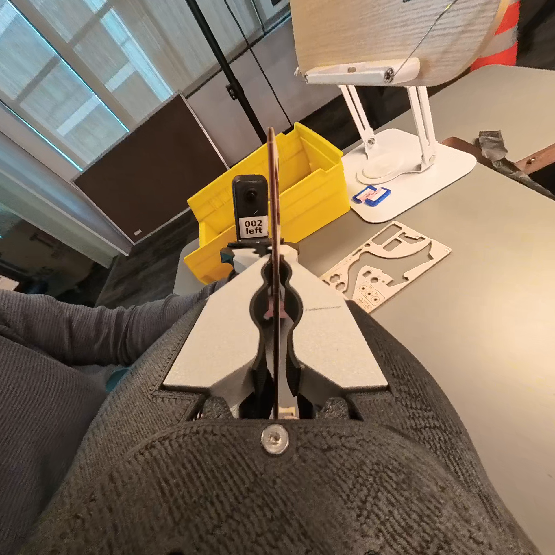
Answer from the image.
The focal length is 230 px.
Question: Camera-to-spot at pixel column 293, row 179 range?
a: 0.8 metres b: 1.3 metres c: 0.5 metres d: 2.1 metres
Answer: c

Question: Calculate the distance from the spot at pixel column 0, row 154 to the spot at pixel column 6, row 249.
a: 0.9 metres b: 0.6 metres
Answer: a

Question: what depth is the spot at pixel column 6, row 249 at
a: 1.3 metres b: 0.7 metres c: 2.3 metres d: 0.4 metres
Answer: c

Question: How far does the spot at pixel column 273, row 146 lie from the point of view of this shot?
a: 0.1 metres b: 0.2 metres
Answer: a

Question: Can you tell how far the spot at pixel column 329, row 302 is from the camera? Roughly is fine.
Answer: 0.1 metres.

Question: Camera distance of the spot at pixel column 157, row 235?
a: 4.0 metres b: 8.7 metres c: 2.7 metres d: 5.9 metres
Answer: c

